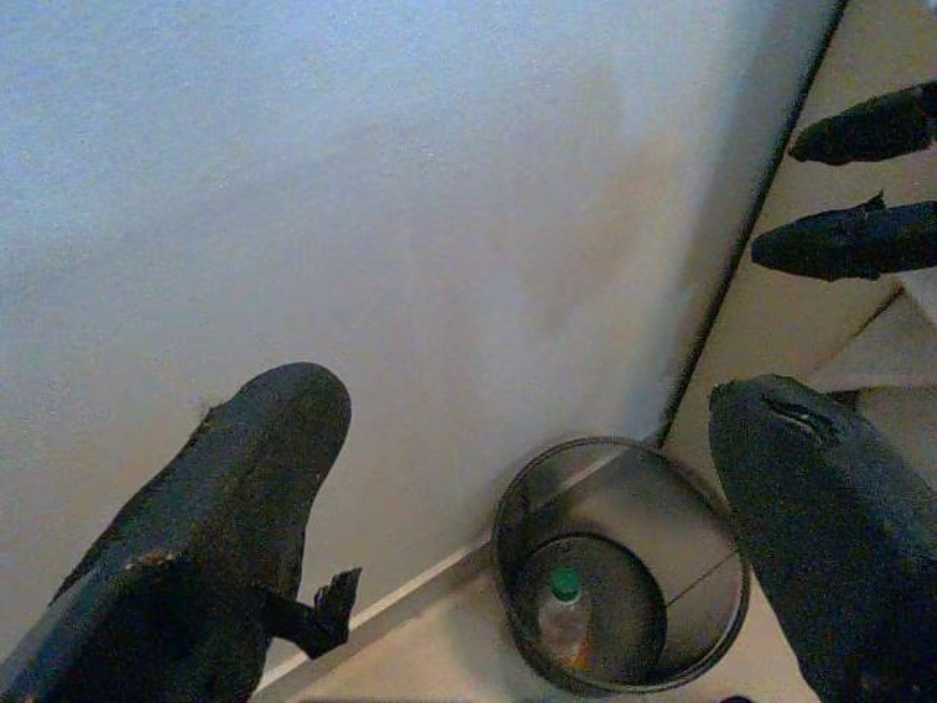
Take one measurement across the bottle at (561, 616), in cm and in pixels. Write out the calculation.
Physical size ≈ 6.1 cm
Edges: (537, 615), (588, 619)
Size in pixels = √((588 - 537)² + (619 - 615)²) = 51 px
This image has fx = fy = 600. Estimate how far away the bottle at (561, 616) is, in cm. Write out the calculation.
Depth = focal length × physical size / size in pixels = 600 × 6.1 / 51 = 71.8 cm
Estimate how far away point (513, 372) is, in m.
0.53
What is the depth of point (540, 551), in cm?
81.0
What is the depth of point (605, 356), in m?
0.62
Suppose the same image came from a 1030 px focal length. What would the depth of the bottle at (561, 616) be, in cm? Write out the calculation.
Depth = focal length × physical size / size in pixels = 1030 × 6.1 / 51 = 123.2 cm
